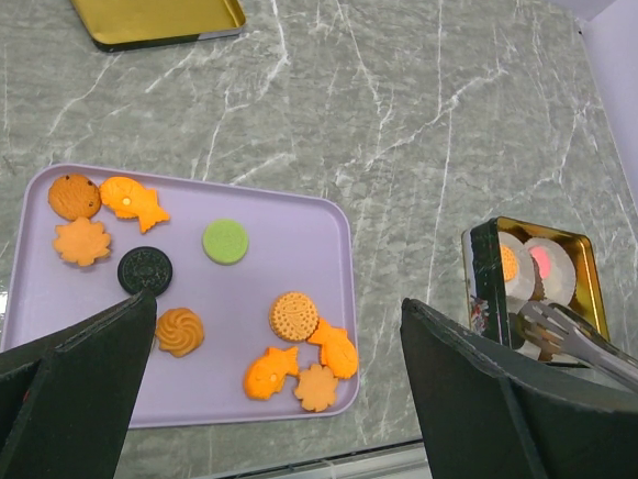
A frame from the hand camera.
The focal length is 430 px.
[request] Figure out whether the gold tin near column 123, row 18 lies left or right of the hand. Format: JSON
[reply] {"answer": "left"}
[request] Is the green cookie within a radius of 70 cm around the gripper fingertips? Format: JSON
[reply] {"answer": true}
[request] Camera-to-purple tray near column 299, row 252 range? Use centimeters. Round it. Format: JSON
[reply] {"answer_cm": 45}
